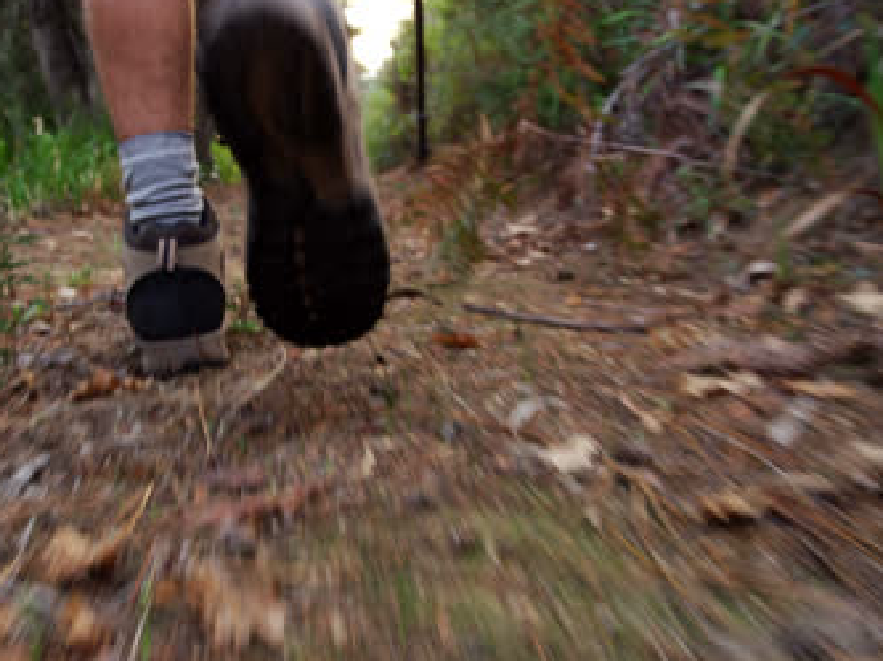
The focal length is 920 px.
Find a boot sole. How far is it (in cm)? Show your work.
Pixel: (298, 181)
Edge pixels: (253, 11), (340, 343)
Apparent size = sqrt((340 - 253)^2 + (343 - 11)^2) = 343 px
Physical size: about 26.2 cm
Depth = focal length * physical size / apparent size = 920 * 26.2 / 343 = 70.3 cm
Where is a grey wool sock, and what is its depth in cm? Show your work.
Pixel: (163, 179)
Edge pixels: (149, 136), (173, 224)
Apparent size = sqrt((173 - 149)^2 + (224 - 136)^2) = 91 px
Physical size: about 7.4 cm
Depth = focal length * physical size / apparent size = 920 * 7.4 / 91 = 74.8 cm
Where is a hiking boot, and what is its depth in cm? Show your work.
Pixel: (176, 293)
Edge pixels: (171, 226), (178, 372)
Apparent size = sqrt((178 - 171)^2 + (372 - 226)^2) = 146 px
Physical size: about 12.4 cm
Depth = focal length * physical size / apparent size = 920 * 12.4 / 146 = 78.1 cm
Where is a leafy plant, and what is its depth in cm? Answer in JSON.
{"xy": [1, 311], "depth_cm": 100.8}
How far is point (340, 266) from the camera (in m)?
0.72
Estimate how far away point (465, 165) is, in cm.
97.8
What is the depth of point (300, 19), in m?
0.63
